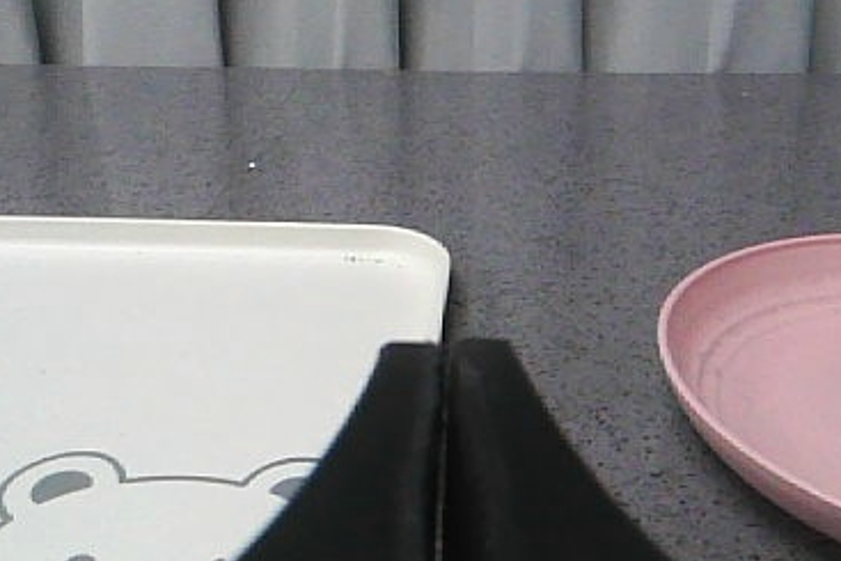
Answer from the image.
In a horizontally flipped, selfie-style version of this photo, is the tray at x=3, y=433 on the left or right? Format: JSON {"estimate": "right"}
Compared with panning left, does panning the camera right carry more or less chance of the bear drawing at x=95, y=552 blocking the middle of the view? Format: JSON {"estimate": "less"}
